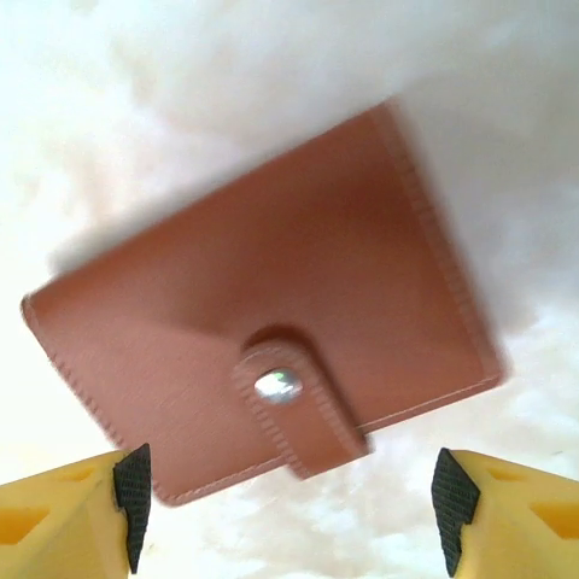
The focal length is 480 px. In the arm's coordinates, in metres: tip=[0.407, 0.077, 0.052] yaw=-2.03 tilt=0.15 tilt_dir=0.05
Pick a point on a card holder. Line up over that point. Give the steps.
Card holder: at (264, 350)
Spot straight below the gripper: (298, 401)
Gap right in the picture ≈ -0.009 m
Gap up in the picture ≈ 0.013 m
Picture right, in the arm's axes = (cos(yaw), sin(yaw)) = (cos(-2.03), sin(-2.03)) = (-0.443, -0.896)
Picture up, in the arm's axes = (-sin(yaw), cos(yaw)) = (0.896, -0.443)
Move = gap right × picture right + gap up × picture up = -0.009 × (-0.443, -0.896) + 0.013 × (0.896, -0.443) = (0.016, 0.002) m
Goal = tip + move = (0.407, 0.077) + (0.016, 0.002) = (0.423, 0.079) m
Length of the move = √(0.016² + 0.002²) = 0.016 m
Lined up before the move (within 0.02 m)? 0.016 < 0.02, so yes
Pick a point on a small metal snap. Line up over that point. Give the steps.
Small metal snap: at (279, 385)
Spot straight below the gripper: (298, 401)
Gap right in the picture ≈ -0.004 m
Gap up in the picture ≈ 0.004 m
Picture right, in the arm's axes = (cos(yaw), sin(yaw)) = (cos(-2.03), sin(-2.03)) = (-0.443, -0.896)
Picture up, in the arm's axes = (-sin(yaw), cos(yaw)) = (0.896, -0.443)
Move = gap right × picture right + gap up × picture up = -0.004 × (-0.443, -0.896) + 0.004 × (0.896, -0.443) = (0.005, 0.002) m
Goal = tip + move = (0.407, 0.077) + (0.005, 0.002) = (0.412, 0.079) m
Length of the move = √(0.005² + 0.002²) = 0.005 m
Lined up before the move (within 0.02 m)? 0.005 < 0.02, so yes
